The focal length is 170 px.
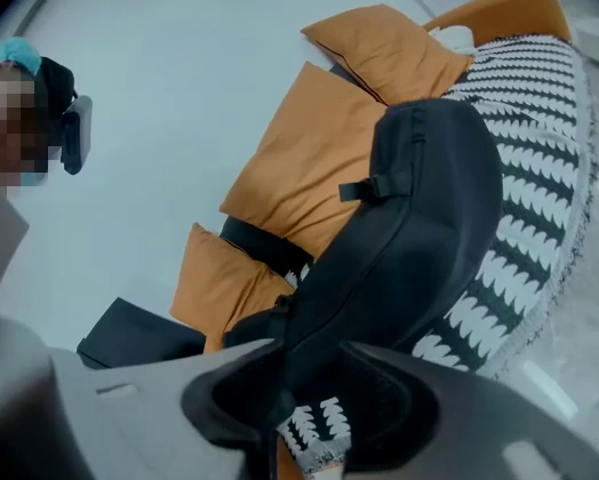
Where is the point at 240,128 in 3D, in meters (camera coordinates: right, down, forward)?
(-0.206, -0.387, 0.543)

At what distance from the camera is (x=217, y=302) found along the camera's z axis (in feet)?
1.68

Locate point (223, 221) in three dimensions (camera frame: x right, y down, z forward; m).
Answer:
(-0.291, -0.075, 0.643)

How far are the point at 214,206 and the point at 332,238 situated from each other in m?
0.46

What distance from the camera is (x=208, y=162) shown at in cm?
56.2

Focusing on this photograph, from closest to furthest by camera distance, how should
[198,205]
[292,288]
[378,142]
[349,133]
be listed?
[378,142] → [349,133] → [292,288] → [198,205]

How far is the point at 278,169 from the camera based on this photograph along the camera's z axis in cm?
42.0

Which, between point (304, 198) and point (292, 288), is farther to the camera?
point (292, 288)

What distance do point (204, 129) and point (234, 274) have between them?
0.51 m

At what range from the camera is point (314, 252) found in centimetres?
46.5

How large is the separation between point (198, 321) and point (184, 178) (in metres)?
0.51

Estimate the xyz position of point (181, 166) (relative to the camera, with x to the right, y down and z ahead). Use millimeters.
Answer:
(-420, -267, 541)

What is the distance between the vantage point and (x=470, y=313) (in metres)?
0.14

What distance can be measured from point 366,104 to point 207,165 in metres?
0.54

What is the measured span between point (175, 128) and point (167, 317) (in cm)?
84.5

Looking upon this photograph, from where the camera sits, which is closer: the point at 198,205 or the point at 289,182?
the point at 289,182

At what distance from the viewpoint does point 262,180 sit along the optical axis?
434 mm

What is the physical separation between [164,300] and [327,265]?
0.84 m

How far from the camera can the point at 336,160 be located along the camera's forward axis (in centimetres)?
39.6

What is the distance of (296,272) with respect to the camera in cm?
59.0

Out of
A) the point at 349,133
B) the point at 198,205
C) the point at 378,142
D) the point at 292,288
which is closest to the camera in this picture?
the point at 378,142

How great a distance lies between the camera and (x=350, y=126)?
0.39 m

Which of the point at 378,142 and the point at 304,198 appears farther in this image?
the point at 304,198
